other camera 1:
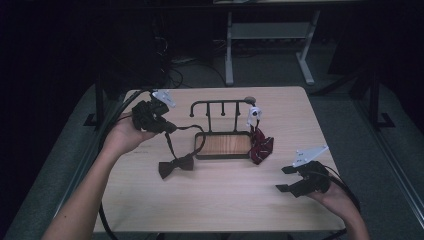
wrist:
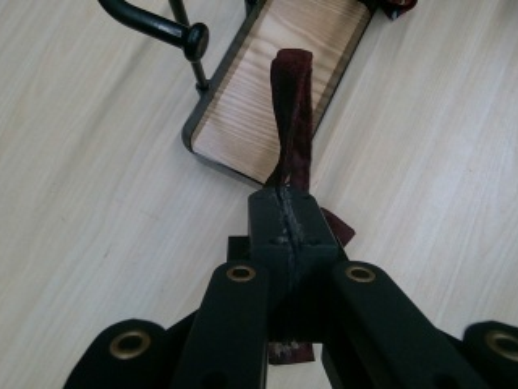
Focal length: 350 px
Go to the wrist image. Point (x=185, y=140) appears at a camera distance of 11.1 inches.
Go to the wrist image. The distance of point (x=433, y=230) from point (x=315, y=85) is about 6.1 inches.
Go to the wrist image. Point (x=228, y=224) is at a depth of 11.6 inches.
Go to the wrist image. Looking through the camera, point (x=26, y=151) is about 12.5 inches away.
